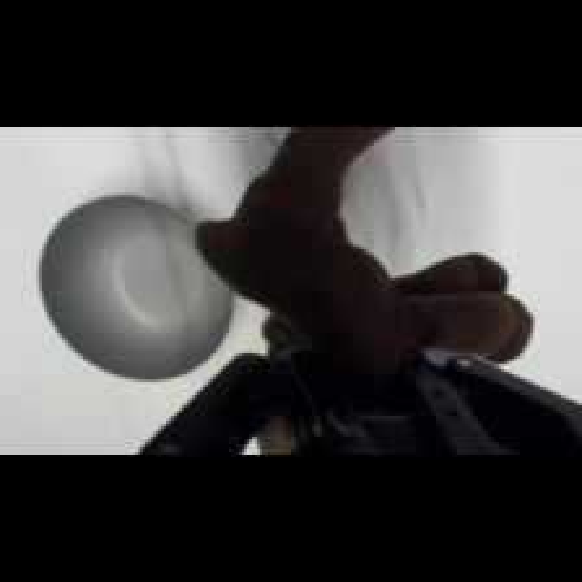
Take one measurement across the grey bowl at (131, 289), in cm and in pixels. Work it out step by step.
True span ≈ 17.6 cm
Edges: (84, 207), (180, 373)
Span in the image = √((180 - 84)² + (373 - 207)²) = 192 px
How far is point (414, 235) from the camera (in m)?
0.324
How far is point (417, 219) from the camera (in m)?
0.319
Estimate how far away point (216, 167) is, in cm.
30.8
